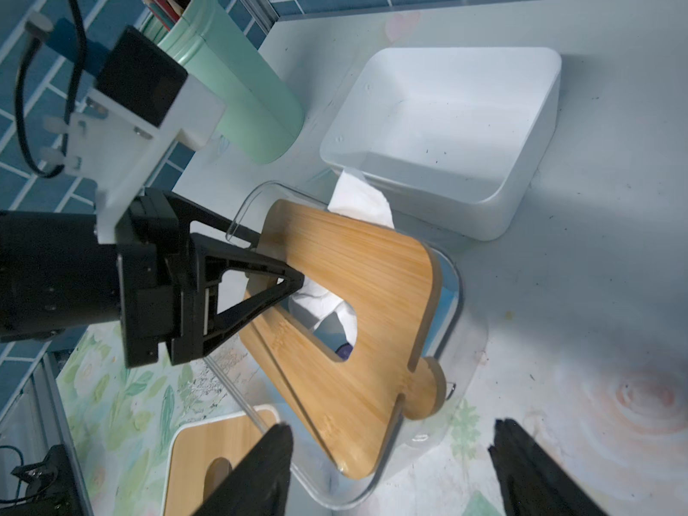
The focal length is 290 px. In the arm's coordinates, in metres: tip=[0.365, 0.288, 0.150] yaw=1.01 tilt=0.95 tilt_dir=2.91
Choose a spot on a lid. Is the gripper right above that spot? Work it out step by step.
Lid: at (371, 313)
Where the gripper would land: (416, 426)
Offset right in the image: about -0.021 m
Offset up in the image: about 0.046 m
Image right, in the arm's axes = (cos(yaw), sin(yaw)) = (cos(1.01), sin(1.01)) = (0.532, 0.847)
Image up, in the arm's axes = (-sin(yaw), cos(yaw)) = (-0.847, 0.532)
Move = offset right * image right + offset up * image up = -0.021 * (0.532, 0.847) + 0.046 * (-0.847, 0.532) = (-0.050, 0.007) m
Goal = tip + move = (0.365, 0.288) + (-0.050, 0.007) = (0.315, 0.295) m
Distance to move = sqrt((-0.050)^2 + 0.007^2) = 0.050 m
Lined up (within 0.02 m)? 0.050 >= 0.02, so no
